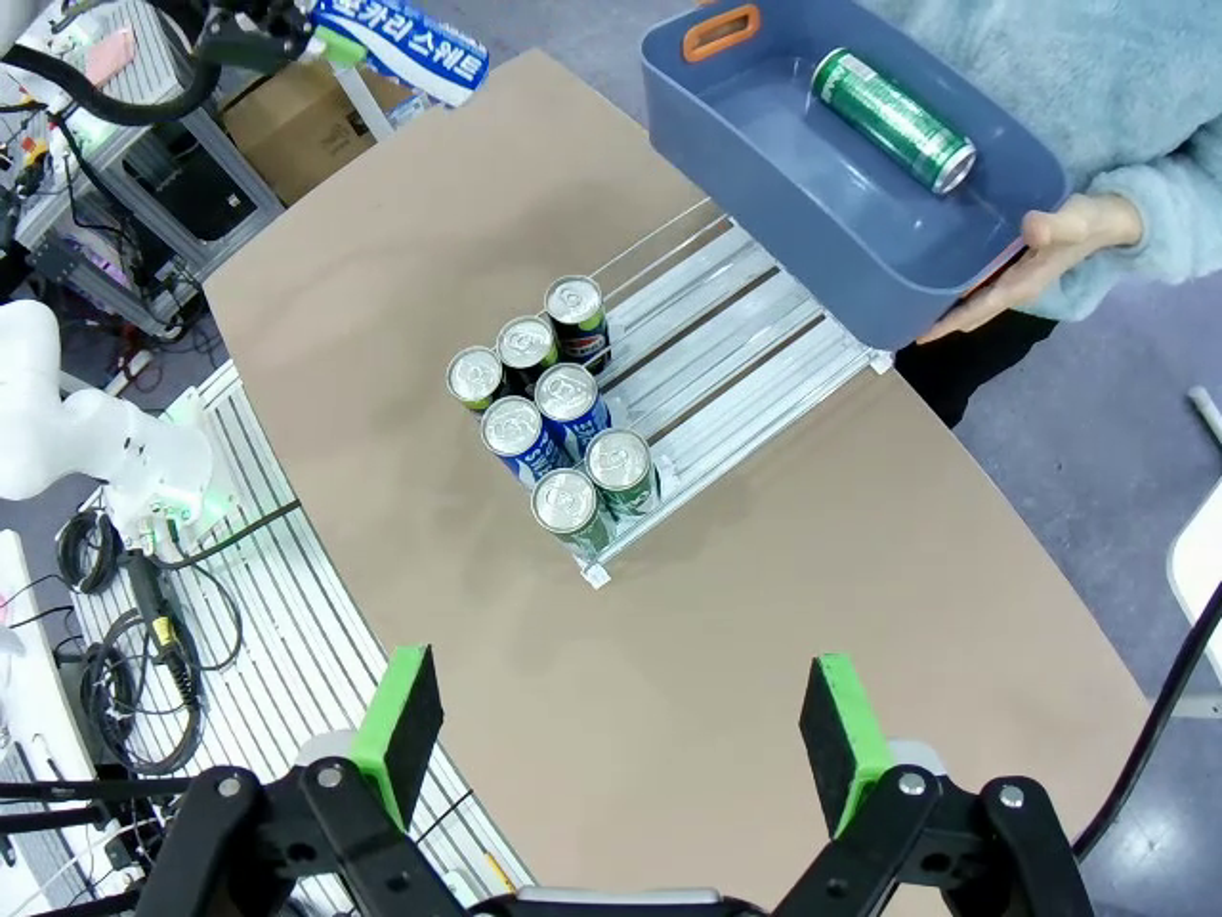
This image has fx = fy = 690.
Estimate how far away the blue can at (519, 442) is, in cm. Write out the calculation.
Real span: about 4.4 cm
Edges: (499, 455), (544, 426)
Span in the image = sqrt((544 - 499)^2 + (455 - 426)^2) = 54 px
Depth = focal length * real span / span in the image = 690 * 4.4 / 54 = 56.2 cm
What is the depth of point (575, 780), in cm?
61.2
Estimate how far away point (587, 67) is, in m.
1.933
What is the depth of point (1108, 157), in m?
0.411
